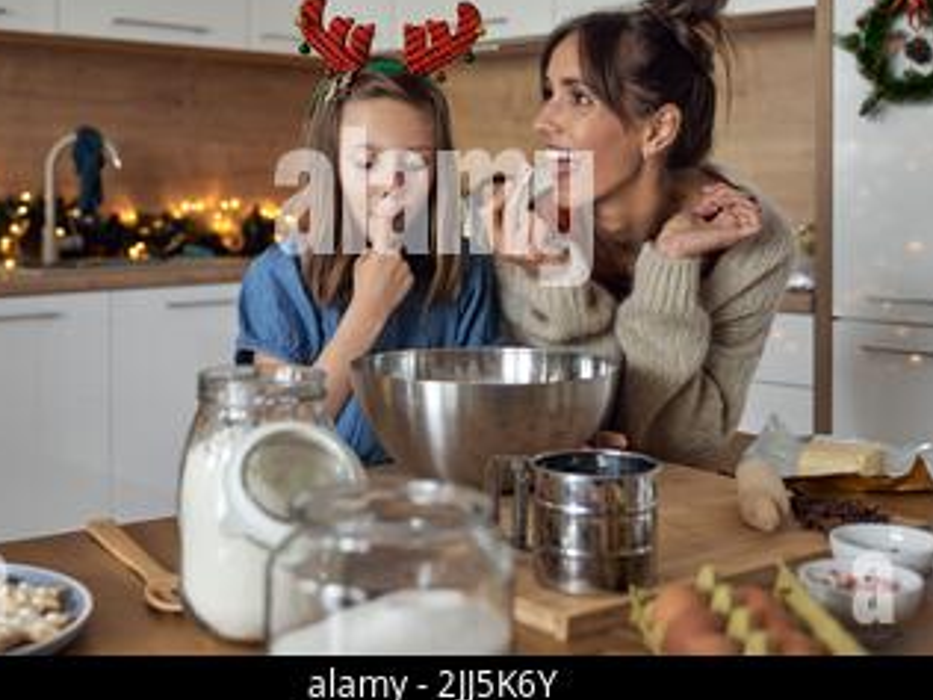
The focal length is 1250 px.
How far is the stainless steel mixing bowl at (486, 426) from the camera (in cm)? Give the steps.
Edges: (356, 392), (614, 392)
Real size parallel to the image plane ~ 17.7 cm
Apparent size = 614 - 356 = 258 px
Depth = focal length * real size / apparent size = 1250 * 17.7 / 258 = 85.8 cm
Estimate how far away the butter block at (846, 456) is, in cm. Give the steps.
Edges: (798, 456), (886, 456)
Real size parallel to the image plane ~ 7.5 cm
Apparent size = 886 - 798 = 88 px
Depth = focal length * real size / apparent size = 1250 * 7.5 / 88 = 106.5 cm
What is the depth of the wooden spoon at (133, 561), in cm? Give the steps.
Edges: (101, 519), (181, 613)
Real size parallel to the image plane ~ 8.0 cm
Apparent size = sqrt((181 - 101)**2 + (613 - 519)**2) = 123 px
Depth = focal length * real size / apparent size = 1250 * 8.0 / 123 = 81.3 cm
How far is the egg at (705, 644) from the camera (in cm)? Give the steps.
Edges: (664, 646), (736, 646)
Real size parallel to the image plane ~ 3.4 cm
Apparent size = 736 - 664 = 72 px
Depth = focal length * real size / apparent size = 1250 * 3.4 / 72 = 59.0 cm
